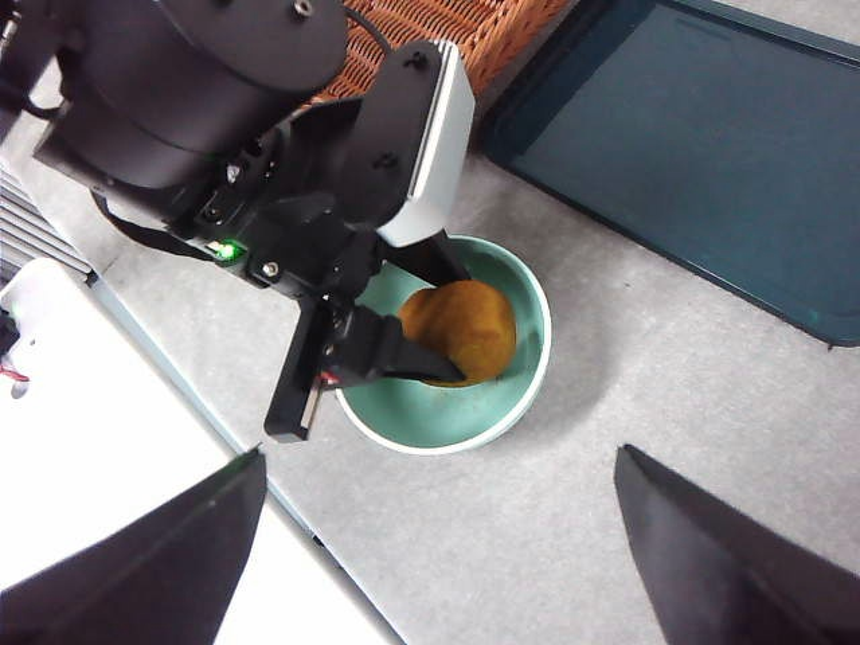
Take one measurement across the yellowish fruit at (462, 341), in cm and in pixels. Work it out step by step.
True span ≈ 5.2 cm
Edge pixels: (448, 283), (473, 383)
Span in pixels = sqrt((473 - 448)^2 + (383 - 283)^2) = 103 px
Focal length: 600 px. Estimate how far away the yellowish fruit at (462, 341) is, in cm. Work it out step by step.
Distance from the camera = focal length * true span / span in pixels = 600 * 5.2 / 103 = 30.3 cm
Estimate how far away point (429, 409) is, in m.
0.341
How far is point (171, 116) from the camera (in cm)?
16.3
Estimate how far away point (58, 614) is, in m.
0.069
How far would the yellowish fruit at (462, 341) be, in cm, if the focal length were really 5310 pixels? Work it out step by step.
Distance from the camera = focal length * true span / span in pixels = 5310 * 5.2 / 103 = 268.1 cm
